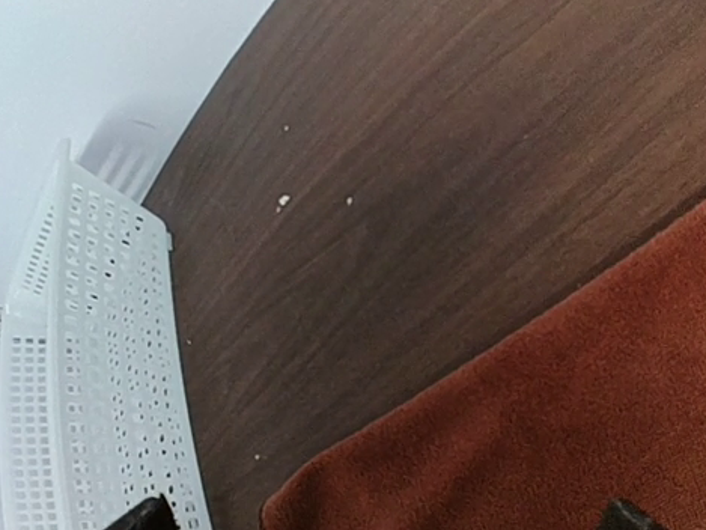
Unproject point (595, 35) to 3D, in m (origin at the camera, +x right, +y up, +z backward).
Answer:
(0.090, 0.087, -0.162)

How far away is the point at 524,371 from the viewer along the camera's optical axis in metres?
0.16

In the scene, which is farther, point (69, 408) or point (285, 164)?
point (285, 164)

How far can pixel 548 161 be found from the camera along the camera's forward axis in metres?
0.17

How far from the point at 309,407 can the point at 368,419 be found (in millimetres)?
39

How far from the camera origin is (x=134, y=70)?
36.3 centimetres

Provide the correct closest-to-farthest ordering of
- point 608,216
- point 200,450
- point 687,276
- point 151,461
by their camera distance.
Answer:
point 687,276 < point 608,216 < point 151,461 < point 200,450

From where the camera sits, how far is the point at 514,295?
0.560ft

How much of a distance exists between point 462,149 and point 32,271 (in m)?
0.42

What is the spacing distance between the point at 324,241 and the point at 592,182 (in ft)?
0.44

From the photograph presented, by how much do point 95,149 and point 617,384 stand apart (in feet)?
1.42

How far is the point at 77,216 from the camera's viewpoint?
29.7 cm

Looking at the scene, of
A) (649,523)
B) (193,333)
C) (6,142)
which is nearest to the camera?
(649,523)

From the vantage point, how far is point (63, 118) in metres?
0.37

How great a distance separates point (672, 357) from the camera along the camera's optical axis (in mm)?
123

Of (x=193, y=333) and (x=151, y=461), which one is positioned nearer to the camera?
(x=151, y=461)

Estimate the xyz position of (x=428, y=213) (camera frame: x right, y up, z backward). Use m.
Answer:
(0.031, 0.021, -0.206)

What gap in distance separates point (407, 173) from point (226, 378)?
0.16 metres

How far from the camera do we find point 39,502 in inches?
14.28

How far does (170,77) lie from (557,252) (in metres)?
0.34

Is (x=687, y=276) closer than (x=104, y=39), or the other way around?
(x=687, y=276)

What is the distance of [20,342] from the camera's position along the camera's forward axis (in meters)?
0.44

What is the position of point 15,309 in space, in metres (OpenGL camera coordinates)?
(-0.350, -0.044, -0.446)
